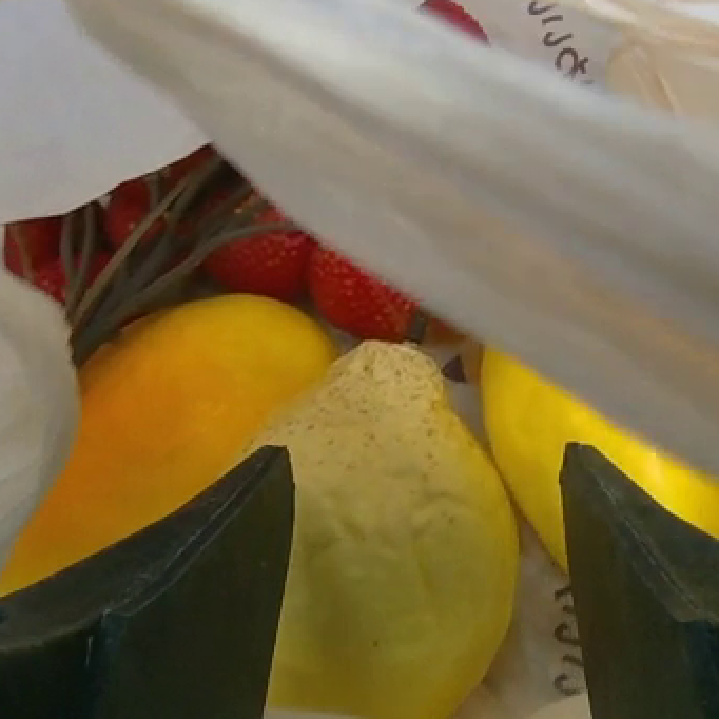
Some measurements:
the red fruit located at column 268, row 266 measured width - 1.6cm
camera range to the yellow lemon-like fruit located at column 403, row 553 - 16.4cm
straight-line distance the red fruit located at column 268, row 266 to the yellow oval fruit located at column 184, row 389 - 4.1cm
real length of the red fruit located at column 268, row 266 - 2.5cm
